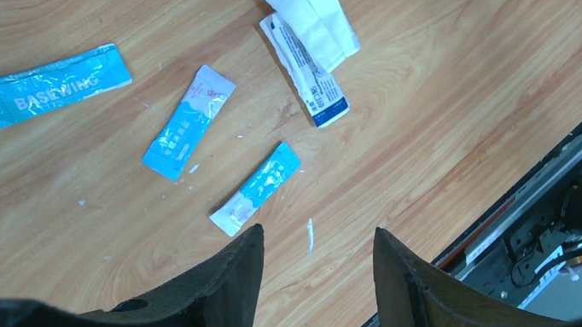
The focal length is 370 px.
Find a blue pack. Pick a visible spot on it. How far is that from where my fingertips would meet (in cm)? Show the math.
Where the fingertips would meet: pixel (317, 234), depth ~ 14.9 cm
Blue pack: pixel (16, 97), depth ~ 19.9 cm
Forward = object depth - fingertip depth = 19.9 - 14.9 = 5.0 cm
Right of the fingertips ~ -16.5 cm
Down from the fingertips ~ -6.9 cm
Total distance = sqrt(forward**2 + right**2 + down**2) = sqrt(5.0**2 + (-16.5)**2 + (-6.9)**2) = 18.6 cm
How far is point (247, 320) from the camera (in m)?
0.116
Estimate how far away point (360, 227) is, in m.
0.319
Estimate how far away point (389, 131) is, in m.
0.307
